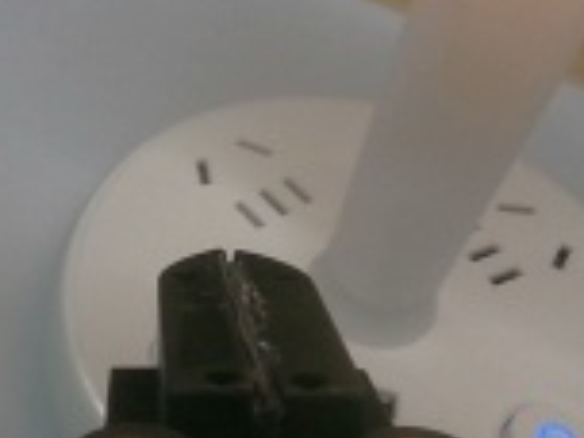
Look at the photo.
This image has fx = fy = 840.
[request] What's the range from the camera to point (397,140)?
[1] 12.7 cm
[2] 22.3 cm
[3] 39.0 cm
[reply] [1]
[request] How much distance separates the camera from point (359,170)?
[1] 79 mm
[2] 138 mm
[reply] [2]
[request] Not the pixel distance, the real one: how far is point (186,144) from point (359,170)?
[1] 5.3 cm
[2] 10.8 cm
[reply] [1]
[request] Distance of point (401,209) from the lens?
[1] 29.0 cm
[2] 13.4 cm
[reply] [2]
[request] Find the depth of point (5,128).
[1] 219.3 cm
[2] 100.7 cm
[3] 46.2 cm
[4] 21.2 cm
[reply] [4]
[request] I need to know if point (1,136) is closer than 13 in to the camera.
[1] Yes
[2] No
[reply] [1]
